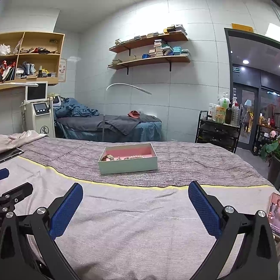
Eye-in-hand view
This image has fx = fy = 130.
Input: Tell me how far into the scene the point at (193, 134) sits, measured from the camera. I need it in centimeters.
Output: The distance from the camera to the point at (193, 134) is 147 cm.
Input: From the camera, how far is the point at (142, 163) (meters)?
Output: The range from the camera to the point at (142, 163) is 0.43 m.
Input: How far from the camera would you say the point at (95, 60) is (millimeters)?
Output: Looking through the camera, the point at (95, 60) is about 2174 mm away.
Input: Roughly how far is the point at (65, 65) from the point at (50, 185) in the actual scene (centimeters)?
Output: Between the point at (65, 65) and the point at (50, 185), the distance is 313 cm.
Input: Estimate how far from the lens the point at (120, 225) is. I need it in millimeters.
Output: The depth of the point at (120, 225) is 213 mm.
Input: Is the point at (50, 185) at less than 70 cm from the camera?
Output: Yes.
